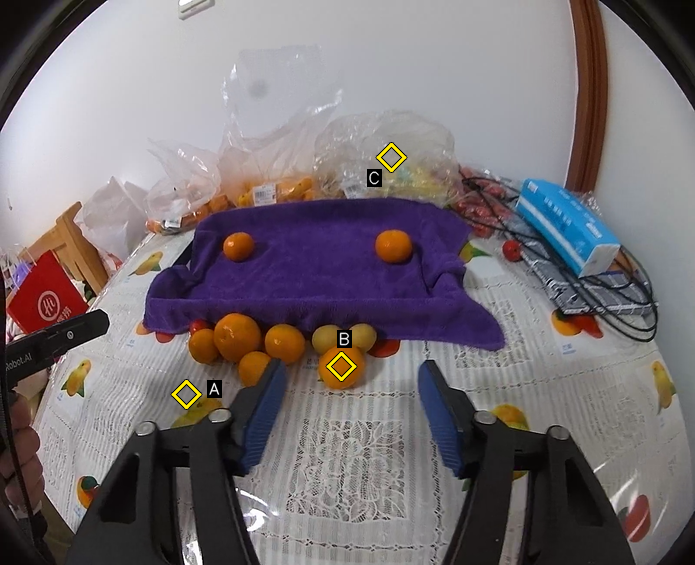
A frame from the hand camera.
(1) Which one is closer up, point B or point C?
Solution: Point B, I think.
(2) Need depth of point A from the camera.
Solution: It's roughly 7.9 inches from the lens.
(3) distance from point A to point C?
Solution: About 14.4 inches, straight-line.
